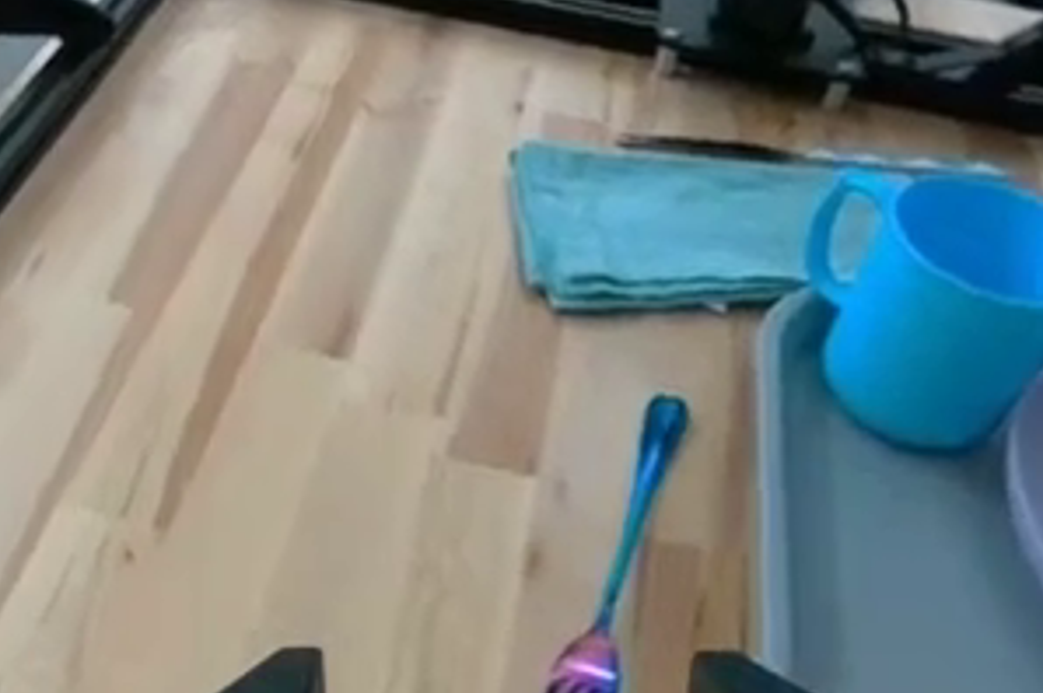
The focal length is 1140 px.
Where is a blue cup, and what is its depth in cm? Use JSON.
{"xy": [967, 292], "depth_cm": 42.9}
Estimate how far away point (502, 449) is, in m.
0.48
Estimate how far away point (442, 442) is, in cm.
47.7
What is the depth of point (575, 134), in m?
0.65
